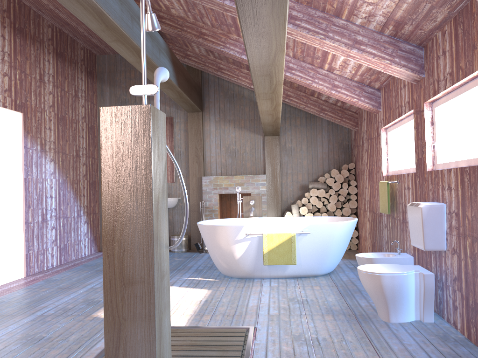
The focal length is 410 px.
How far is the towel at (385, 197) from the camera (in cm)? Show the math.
Edge pixels: (384, 181), (385, 213)
True size ≈ 36.5 cm
Size in the image = sqrt((385 - 384)^2 + (213 - 181)^2) = 32 px
Depth = focal length * true size / size in the image = 410 * 36.5 / 32 = 467.7 cm
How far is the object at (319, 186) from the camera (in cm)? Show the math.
Edge pixels: (308, 185), (327, 186)
True size ≈ 31.5 cm
Size in the image = sqrt((327 - 308)^2 + (186 - 185)^2) = 19 px
Depth = focal length * true size / size in the image = 410 * 31.5 / 19 = 679.7 cm
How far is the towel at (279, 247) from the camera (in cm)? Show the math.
Edge pixels: (263, 249), (295, 249)
True size ≈ 36.6 cm
Size in the image = 295 - 263 = 32 px
Depth = focal length * true size / size in the image = 410 * 36.6 / 32 = 468.9 cm
